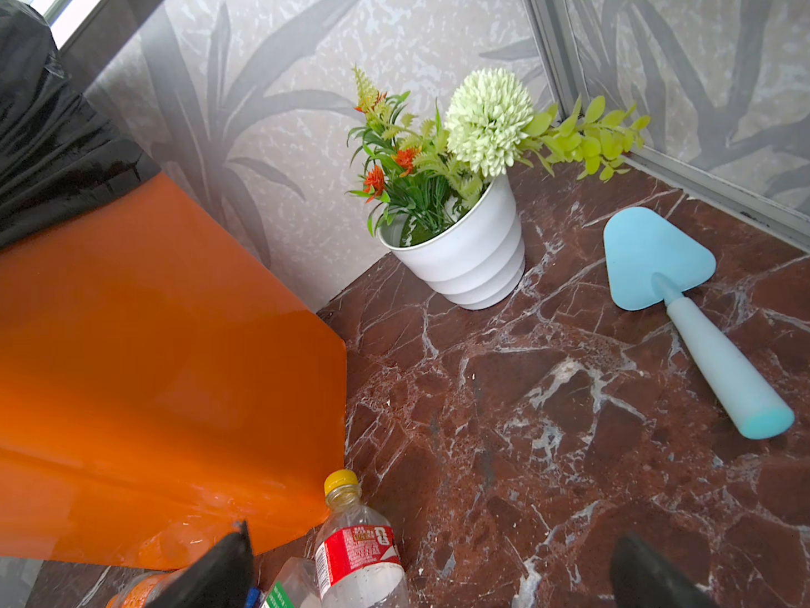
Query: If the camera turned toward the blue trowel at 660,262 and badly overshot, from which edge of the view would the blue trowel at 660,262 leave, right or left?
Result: left
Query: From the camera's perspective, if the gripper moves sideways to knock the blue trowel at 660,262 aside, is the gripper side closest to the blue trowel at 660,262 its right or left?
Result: right
